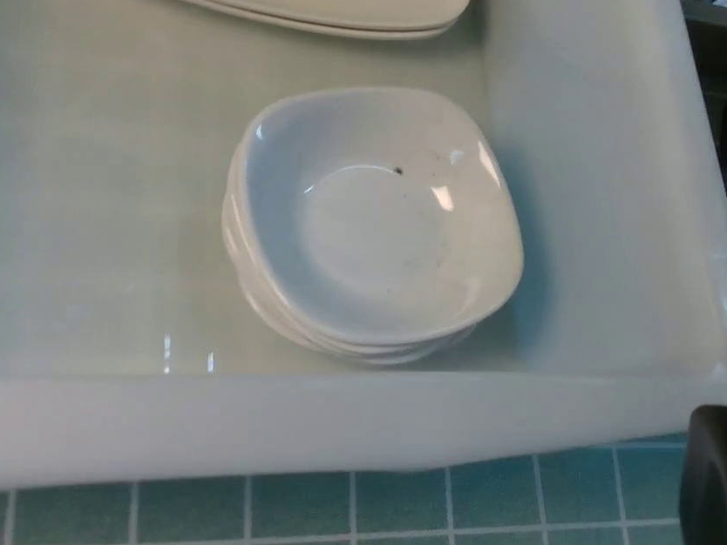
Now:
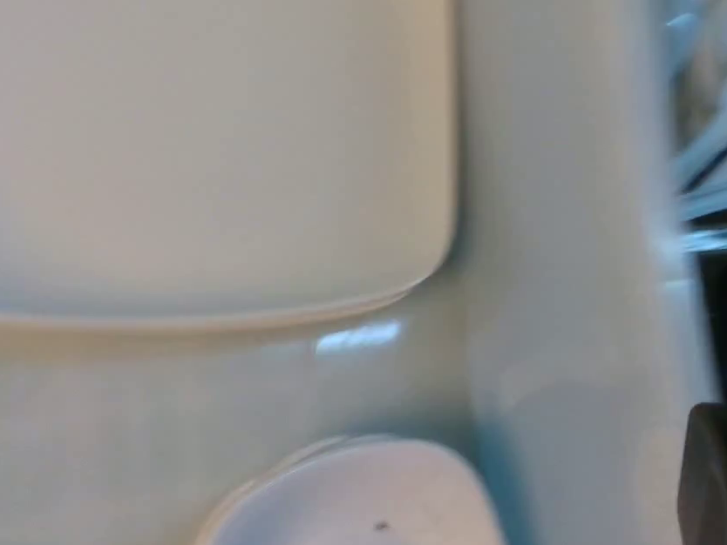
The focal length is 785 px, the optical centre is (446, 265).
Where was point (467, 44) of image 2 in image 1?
out of view
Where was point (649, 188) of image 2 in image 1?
out of view
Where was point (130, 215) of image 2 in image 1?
out of view
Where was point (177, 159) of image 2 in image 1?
out of view
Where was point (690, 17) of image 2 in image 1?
out of view
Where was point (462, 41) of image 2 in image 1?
out of view
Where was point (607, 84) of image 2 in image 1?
out of view
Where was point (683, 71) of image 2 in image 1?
out of view
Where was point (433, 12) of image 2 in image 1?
out of view
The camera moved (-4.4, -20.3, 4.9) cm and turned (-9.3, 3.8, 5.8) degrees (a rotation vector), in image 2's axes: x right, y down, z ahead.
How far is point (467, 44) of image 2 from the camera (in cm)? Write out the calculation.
Match in image 1: out of view, so can't triangulate
Depth ≈ 37.7 cm
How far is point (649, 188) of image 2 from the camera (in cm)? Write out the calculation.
Match in image 1: out of view, so can't triangulate
Depth ≈ 29.1 cm
